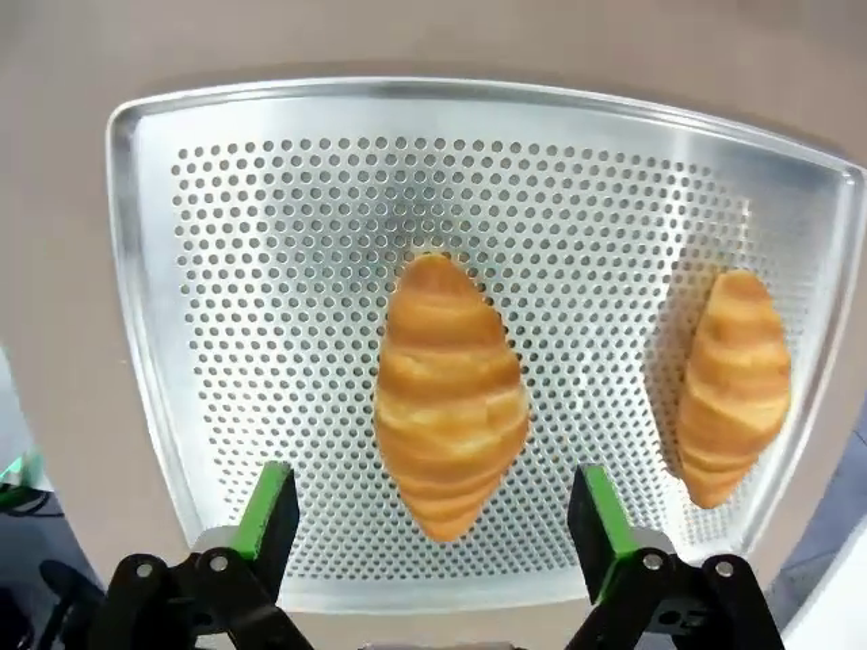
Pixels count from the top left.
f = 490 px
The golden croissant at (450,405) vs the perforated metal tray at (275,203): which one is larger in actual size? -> The perforated metal tray
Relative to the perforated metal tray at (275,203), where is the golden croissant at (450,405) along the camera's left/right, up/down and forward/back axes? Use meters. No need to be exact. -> 0.07 m to the right, then 0.08 m down, then 0.01 m back
